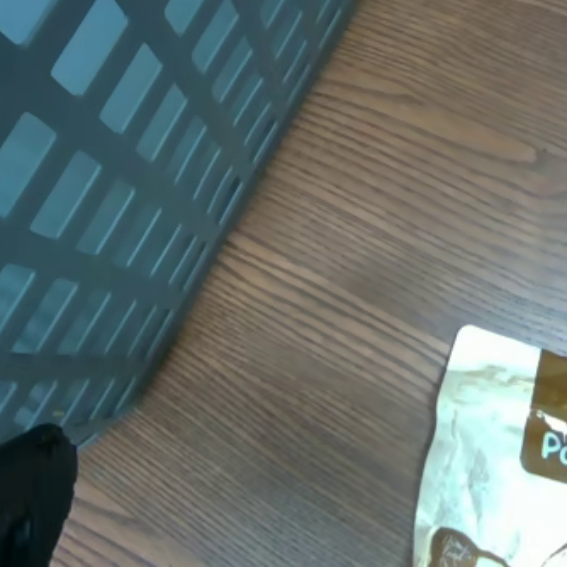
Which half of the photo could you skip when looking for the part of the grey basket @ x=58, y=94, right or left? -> Right
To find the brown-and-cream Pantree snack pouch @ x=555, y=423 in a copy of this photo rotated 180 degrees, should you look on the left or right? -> Left
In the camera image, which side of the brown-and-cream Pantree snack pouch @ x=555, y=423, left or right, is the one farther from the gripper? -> Right
